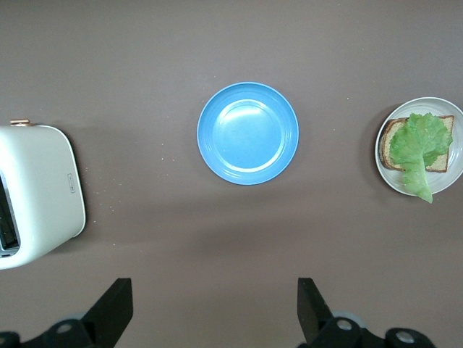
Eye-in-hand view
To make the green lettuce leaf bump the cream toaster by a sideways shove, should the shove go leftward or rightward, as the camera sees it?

Leftward

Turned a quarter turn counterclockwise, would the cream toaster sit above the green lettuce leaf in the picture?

No

